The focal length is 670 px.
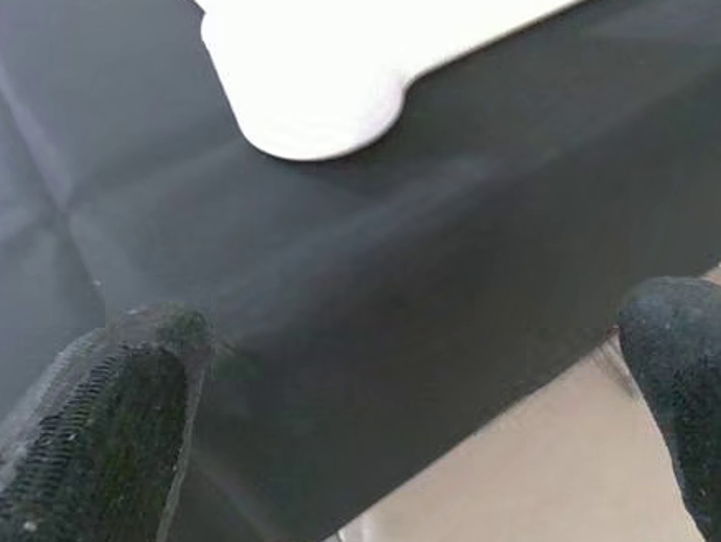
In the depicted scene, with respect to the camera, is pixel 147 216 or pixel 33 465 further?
pixel 147 216

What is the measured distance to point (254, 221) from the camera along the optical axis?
0.688 ft

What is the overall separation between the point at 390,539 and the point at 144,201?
716 millimetres

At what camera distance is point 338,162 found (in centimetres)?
22.0

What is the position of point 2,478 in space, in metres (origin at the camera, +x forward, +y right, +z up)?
(0.063, -0.033, -0.019)

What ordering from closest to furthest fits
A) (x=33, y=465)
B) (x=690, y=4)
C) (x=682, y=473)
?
(x=33, y=465)
(x=682, y=473)
(x=690, y=4)

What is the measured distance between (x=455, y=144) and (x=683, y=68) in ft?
0.30

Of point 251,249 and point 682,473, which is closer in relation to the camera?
point 682,473

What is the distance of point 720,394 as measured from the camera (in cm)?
7.7

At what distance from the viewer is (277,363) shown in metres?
0.20

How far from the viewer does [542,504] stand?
81.9 cm

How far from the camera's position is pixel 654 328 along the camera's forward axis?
9.0 cm

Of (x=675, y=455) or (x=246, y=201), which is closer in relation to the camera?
(x=675, y=455)

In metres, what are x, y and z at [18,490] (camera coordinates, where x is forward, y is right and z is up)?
(0.062, -0.031, -0.020)

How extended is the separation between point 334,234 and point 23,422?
0.14 m

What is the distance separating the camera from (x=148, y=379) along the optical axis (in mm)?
79

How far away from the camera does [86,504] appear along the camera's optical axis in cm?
6.5

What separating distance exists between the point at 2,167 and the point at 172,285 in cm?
9.6

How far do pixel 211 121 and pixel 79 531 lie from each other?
0.647 feet

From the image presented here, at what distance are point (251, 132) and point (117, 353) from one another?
0.528 ft

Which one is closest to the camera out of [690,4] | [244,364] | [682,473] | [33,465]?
[33,465]

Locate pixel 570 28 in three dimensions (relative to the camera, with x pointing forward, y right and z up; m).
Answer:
(0.251, 0.080, 0.093)

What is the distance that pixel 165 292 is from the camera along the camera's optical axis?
7.73 inches
